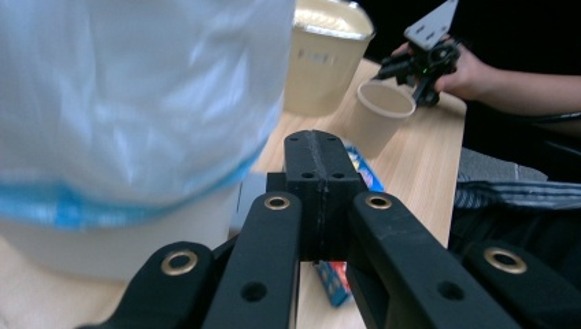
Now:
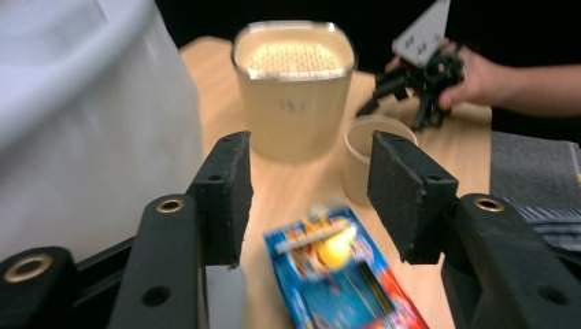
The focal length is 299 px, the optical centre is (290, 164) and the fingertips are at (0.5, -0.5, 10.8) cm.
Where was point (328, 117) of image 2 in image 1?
[340, 77]
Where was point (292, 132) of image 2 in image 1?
[308, 84]
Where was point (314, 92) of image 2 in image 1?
[333, 49]
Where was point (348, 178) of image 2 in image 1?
[353, 130]
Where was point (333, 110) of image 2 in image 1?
[347, 71]
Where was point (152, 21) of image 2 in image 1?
out of view
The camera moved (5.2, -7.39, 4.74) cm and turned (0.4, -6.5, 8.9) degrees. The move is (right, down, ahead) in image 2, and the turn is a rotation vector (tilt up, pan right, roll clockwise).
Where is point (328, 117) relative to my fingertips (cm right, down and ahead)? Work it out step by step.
In image 1: (340, 77)
Lens distortion: small
With the camera's turn undone = (340, 77) rotated by (-0.4, 6.5, -8.9) degrees = (361, 68)
Parallax in y = 68 - 117 = -49 px
Pixels from centre = 68 - 164 = -96 px
Depth = (focal length * move down - pixels from centre * move ahead) / parallax = (299 * (-7.39) - (-96) * 4.74) / (-49) = (-2209.61 - (-455.04)) / (-49) = -1754.57 / (-49) = 35.8 cm
Right of the camera = (x - centre x) * depth / focal length = (328 - 290) * 35.8 / 299 = 4.5 cm
Down from the camera = (y - centre y) * depth / focal length = (117 - 164) * 35.8 / 299 = -5.6 cm
From the fingertips = (right, down, depth) - fingertips = (4.5, -5.6, 35.8) - (0.5, -0.5, 10.8) = (4.0, -5.1, 25.0) cm
Between the fingers? no
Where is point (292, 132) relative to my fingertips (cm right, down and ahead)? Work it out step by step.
In image 1: (308, 84)
Lens distortion: small
With the camera's turn undone = (308, 84) rotated by (-0.4, 6.5, -8.9) degrees = (330, 81)
Parallax in y = 81 - 132 = -51 px
Pixels from centre = 81 - 164 = -83 px
Depth = (focal length * move down - pixels from centre * move ahead) / parallax = (299 * (-7.39) - (-83) * 4.74) / (-51) = (-2209.61 - (-393.42)) / (-51) = -1816.19 / (-51) = 35.6 cm
Right of the camera = (x - centre x) * depth / focal length = (292 - 290) * 35.6 / 299 = 0.2 cm
Down from the camera = (y - centre y) * depth / focal length = (132 - 164) * 35.6 / 299 = -3.8 cm
From the fingertips = (right, down, depth) - fingertips = (0.2, -3.8, 35.6) - (0.5, -0.5, 10.8) = (-0.3, -3.3, 24.8) cm
Between the fingers? no
